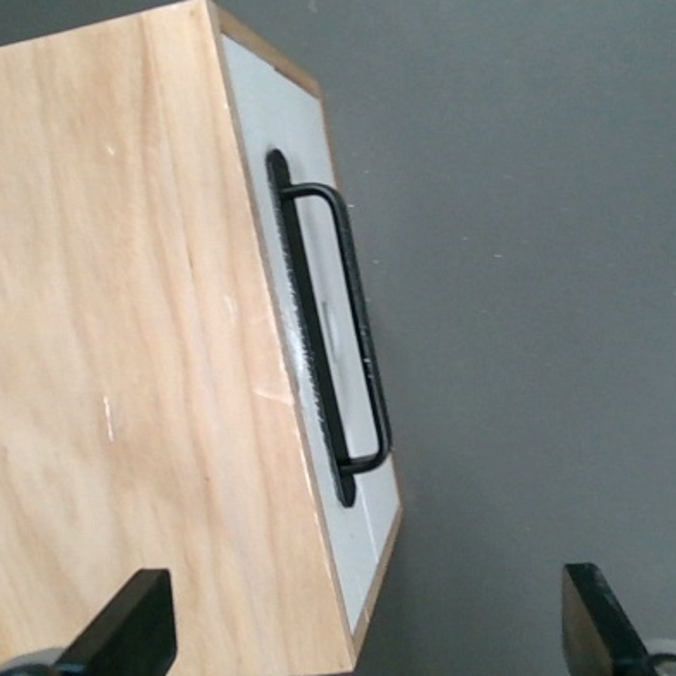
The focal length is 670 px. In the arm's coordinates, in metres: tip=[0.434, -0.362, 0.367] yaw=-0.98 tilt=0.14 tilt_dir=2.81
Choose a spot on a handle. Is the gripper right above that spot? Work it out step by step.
Handle: pixel (287, 190)
Where the gripper would land: (453, 353)
Offset right in the image: about -0.079 m
Offset up in the image: about 0.117 m
Image right, in the arm's axes = (cos(yaw), sin(yaw)) = (cos(-0.98), sin(-0.98)) = (0.557, -0.830)
Image up, in the arm's axes = (-sin(yaw), cos(yaw)) = (0.830, 0.557)
Move = offset right * image right + offset up * image up = -0.079 * (0.557, -0.830) + 0.117 * (0.830, 0.557) = (0.053, 0.131) m
Goal = tip + move = (0.434, -0.362) + (0.053, 0.131) = (0.487, -0.231) m
Distance to move = sqrt(0.053^2 + 0.131^2) = 0.141 m
Lined up (within 0.02 m)? 0.141 >= 0.02, so no
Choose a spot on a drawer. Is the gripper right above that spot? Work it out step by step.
Drawer: pixel (93, 359)
Where the gripper would land: (453, 353)
Offset right in the image: about -0.173 m
Offset up in the image: about 0.033 m
Image right, in the arm's axes = (cos(yaw), sin(yaw)) = (cos(-0.98), sin(-0.98)) = (0.557, -0.830)
Image up, in the arm's axes = (-sin(yaw), cos(yaw)) = (0.830, 0.557)
Move = offset right * image right + offset up * image up = -0.173 * (0.557, -0.830) + 0.033 * (0.830, 0.557) = (-0.069, 0.162) m
Goal = tip + move = (0.434, -0.362) + (-0.069, 0.162) = (0.365, -0.200) m
Distance to move = sqrt((-0.069)^2 + 0.162^2) = 0.176 m
Lined up (within 0.02 m)? 0.176 >= 0.02, so no
